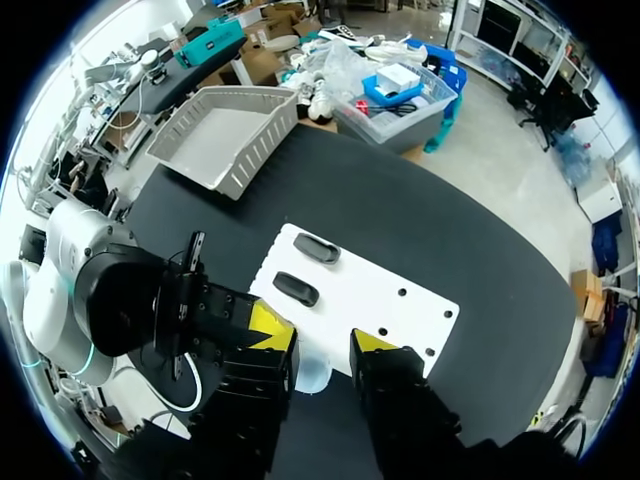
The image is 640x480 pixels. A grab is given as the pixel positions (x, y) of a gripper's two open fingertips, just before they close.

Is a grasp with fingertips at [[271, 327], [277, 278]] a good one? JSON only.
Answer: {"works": false, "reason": "finger_hits_object"}

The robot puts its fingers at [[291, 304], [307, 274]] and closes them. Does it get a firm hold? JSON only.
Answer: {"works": true}

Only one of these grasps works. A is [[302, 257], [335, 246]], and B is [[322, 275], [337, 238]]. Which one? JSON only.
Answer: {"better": "B", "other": "finger_hits_object"}

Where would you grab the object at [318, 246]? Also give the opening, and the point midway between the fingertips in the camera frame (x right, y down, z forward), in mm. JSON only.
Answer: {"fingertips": [[311, 267], [326, 236]], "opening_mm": 49, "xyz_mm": [-8, 1, 296]}

